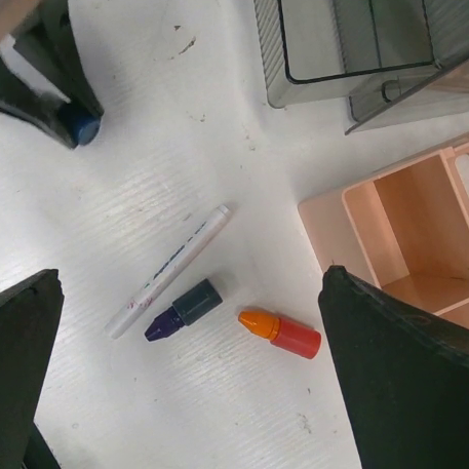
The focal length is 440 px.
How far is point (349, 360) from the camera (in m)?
0.12
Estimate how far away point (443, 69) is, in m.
0.22
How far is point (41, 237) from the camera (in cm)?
31.8
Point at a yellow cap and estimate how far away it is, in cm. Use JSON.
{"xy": [262, 322], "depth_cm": 30.9}
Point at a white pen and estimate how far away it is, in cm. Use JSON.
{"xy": [192, 247], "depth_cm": 31.6}
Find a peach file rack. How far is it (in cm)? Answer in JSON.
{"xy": [458, 243], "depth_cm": 26.0}
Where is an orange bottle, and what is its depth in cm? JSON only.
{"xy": [288, 335], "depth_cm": 30.7}
